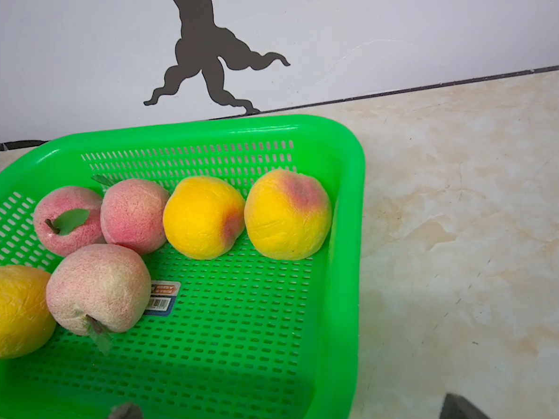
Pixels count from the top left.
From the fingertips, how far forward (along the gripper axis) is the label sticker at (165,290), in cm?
20.0 cm.
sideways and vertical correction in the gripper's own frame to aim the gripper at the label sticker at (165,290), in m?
Left 0.129 m, then down 0.098 m.
